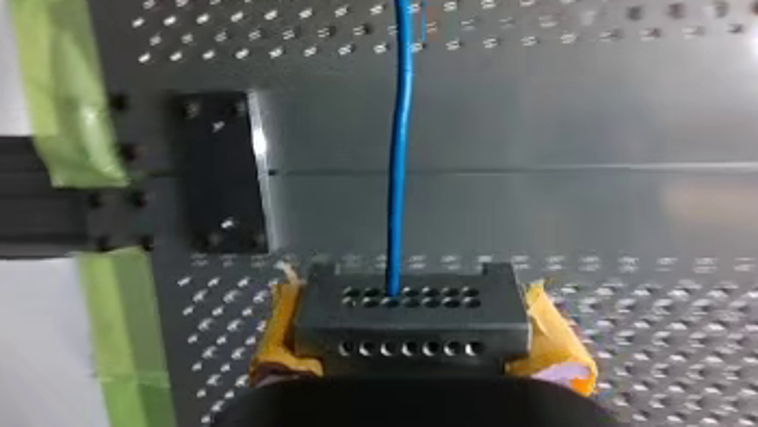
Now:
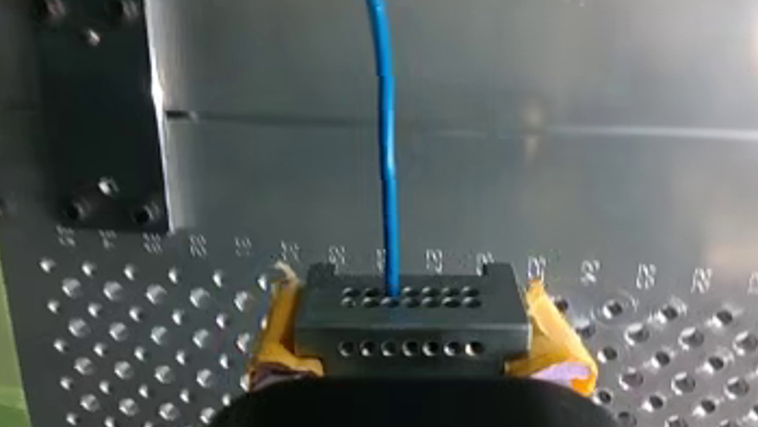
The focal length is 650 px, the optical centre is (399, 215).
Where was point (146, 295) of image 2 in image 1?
[255, 298]
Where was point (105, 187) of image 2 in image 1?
[227, 224]
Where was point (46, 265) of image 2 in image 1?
[184, 281]
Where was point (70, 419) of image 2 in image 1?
[201, 392]
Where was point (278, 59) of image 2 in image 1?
[339, 133]
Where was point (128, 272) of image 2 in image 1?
[242, 282]
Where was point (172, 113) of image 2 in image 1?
[271, 172]
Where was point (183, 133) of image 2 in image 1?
[278, 185]
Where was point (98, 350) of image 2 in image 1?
[221, 340]
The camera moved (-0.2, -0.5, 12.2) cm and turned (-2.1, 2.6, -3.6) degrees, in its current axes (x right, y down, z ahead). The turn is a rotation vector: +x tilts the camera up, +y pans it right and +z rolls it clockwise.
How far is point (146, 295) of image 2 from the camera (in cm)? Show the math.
Same point in image 1: (255, 298)
Lens distortion: small
Corrected for the turn = (255, 298) rotated by (2.1, -2.6, 3.6) degrees = (220, 265)
Parallax in x = 220 - 146 = 74 px
Pixels from centre = 220 - 399 = -179 px
Depth = (focal length × move right - pixels from centre × move ahead) / parallax = (650 × (-0.2) - (-179) × 12.2) / 74 = (-130 - (-2183.8)) / 74 = 2053.8 / 74 = 27.8 cm
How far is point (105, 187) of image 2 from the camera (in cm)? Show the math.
Same point in image 1: (227, 224)
Lens distortion: small
Corrected for the turn = (227, 224) rotated by (2.1, -2.6, 3.6) degrees = (195, 188)
Parallax in x = 195 - 105 = 90 px
Pixels from centre = 195 - 399 = -204 px
Depth = (focal length × move right - pixels from centre × move ahead) / parallax = (650 × (-0.2) - (-204) × 12.2) / 90 = (-130 - (-2488.8)) / 90 = 2358.8 / 90 = 26.2 cm
